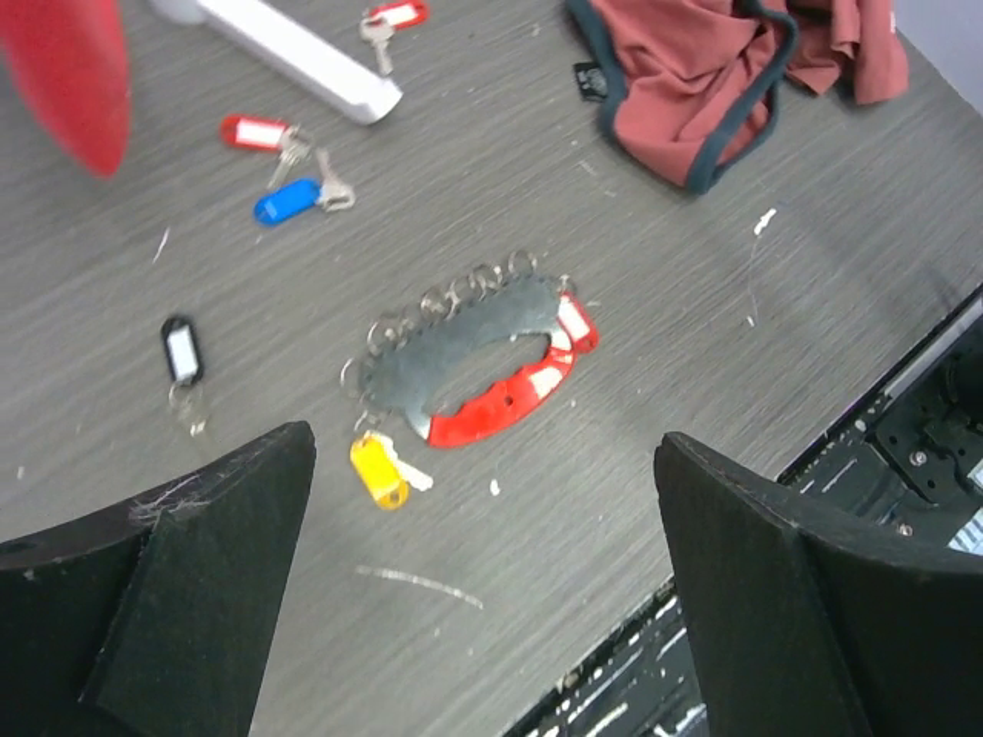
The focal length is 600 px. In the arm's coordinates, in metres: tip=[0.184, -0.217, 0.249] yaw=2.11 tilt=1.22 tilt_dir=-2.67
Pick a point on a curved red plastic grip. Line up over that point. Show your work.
Curved red plastic grip: pixel (513, 398)
Spot straight below the gripper: (421, 520)
Gap right in the image ≈ 0.058 m
Gap up in the image ≈ 0.081 m
Image right, in the arm's axes = (cos(yaw), sin(yaw)) = (cos(2.11), sin(2.11)) = (-0.513, 0.858)
Image up, in the arm's axes = (-sin(yaw), cos(yaw)) = (-0.858, -0.513)
Move = gap right × image right + gap up × image up = 0.058 × (-0.513, 0.858) + 0.081 × (-0.858, -0.513) = (-0.099, 0.008) m
New position = tip + move = (0.184, -0.217) + (-0.099, 0.008) = (0.085, -0.209) m
Length of the move = √((-0.099)² + 0.008²) = 0.099 m
Already lined up (within 0.02 m)? 0.099 ≥ 0.02, so no
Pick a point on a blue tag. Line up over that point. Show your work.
Blue tag: pixel (301, 192)
Spot straight below the gripper: (421, 520)
Gap right in the image ≈ -0.092 m
Gap up in the image ≈ 0.218 m
Image right, in the arm's axes = (cos(yaw), sin(yaw)) = (cos(2.11), sin(2.11)) = (-0.513, 0.858)
Image up, in the arm's axes = (-sin(yaw), cos(yaw)) = (-0.858, -0.513)
Move = gap right × image right + gap up × image up = -0.092 × (-0.513, 0.858) + 0.218 × (-0.858, -0.513) = (-0.140, -0.191) m
New position = tip + move = (0.184, -0.217) + (-0.140, -0.191) = (0.044, -0.408) m
Length of the move = √((-0.140)² + (-0.191)²) = 0.237 m
Already lined up (within 0.02 m)? 0.237 ≥ 0.02, so no
